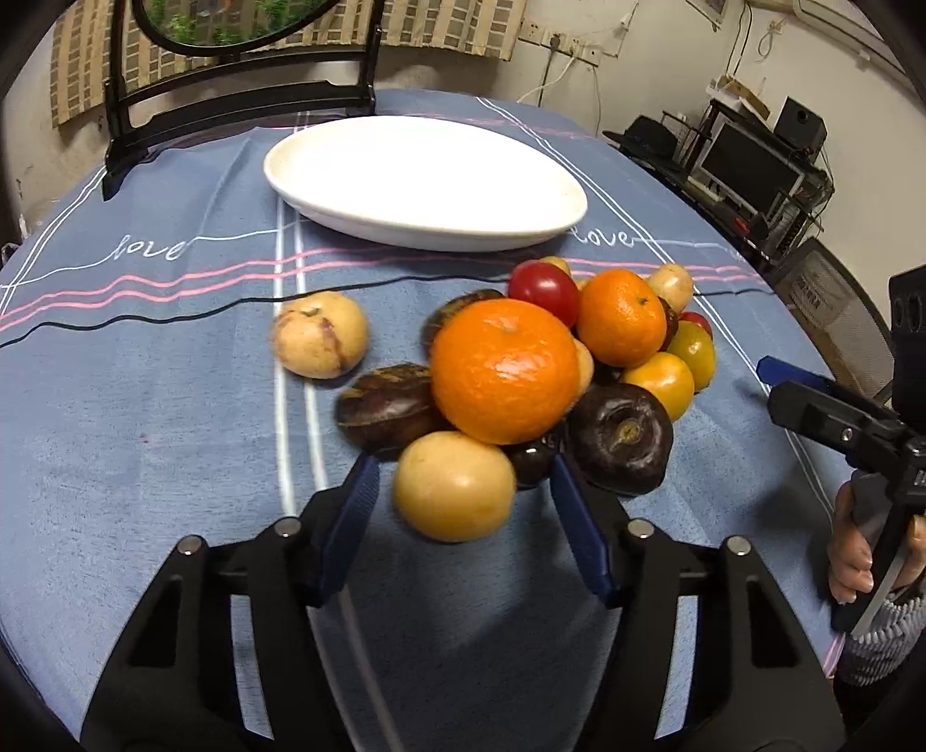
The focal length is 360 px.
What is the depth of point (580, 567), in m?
0.079
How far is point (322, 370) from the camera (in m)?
0.132
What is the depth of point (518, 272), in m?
0.140
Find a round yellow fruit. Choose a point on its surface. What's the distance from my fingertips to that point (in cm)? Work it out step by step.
Where the fingertips would meet: at (462, 459), depth ≈ 13.1 cm
Round yellow fruit: at (455, 486), depth ≈ 10.0 cm
Forward = object depth - fingertip depth = 10.0 - 13.1 = -3.1 cm
Right of the fingertips ≈ -0.2 cm
Down from the fingertips ≈ 0.0 cm
Total distance = √(forward² + right² + down²) = √((-3.1)² + (-0.2)² + 0.0²) = 3.1 cm
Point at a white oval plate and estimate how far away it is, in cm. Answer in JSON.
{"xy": [405, 232], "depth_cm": 17.2}
